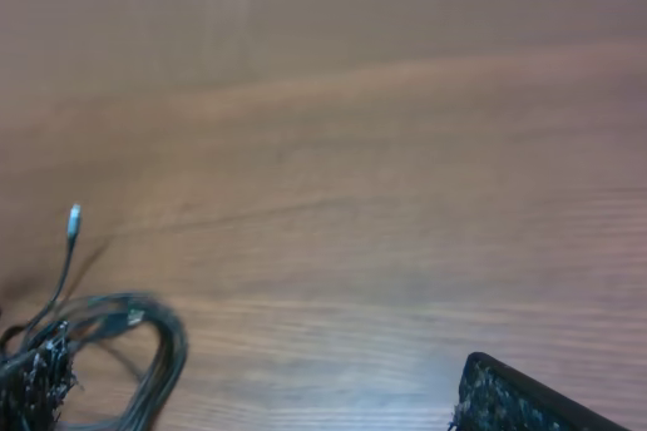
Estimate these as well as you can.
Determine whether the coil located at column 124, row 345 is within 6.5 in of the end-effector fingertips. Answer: no
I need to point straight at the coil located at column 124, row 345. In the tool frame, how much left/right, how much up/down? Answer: left by 5.2 in, then down by 7.4 in
